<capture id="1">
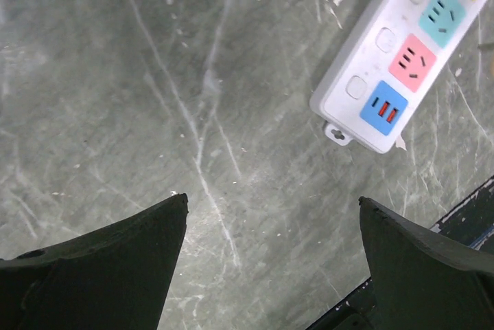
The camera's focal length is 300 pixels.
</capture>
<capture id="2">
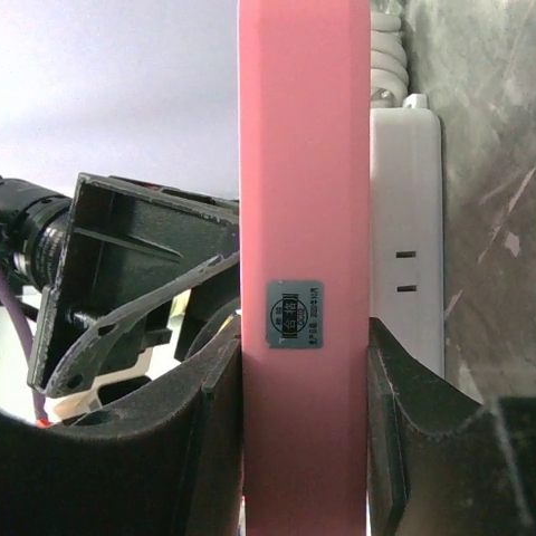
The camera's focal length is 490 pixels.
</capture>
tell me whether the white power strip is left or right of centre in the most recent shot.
right
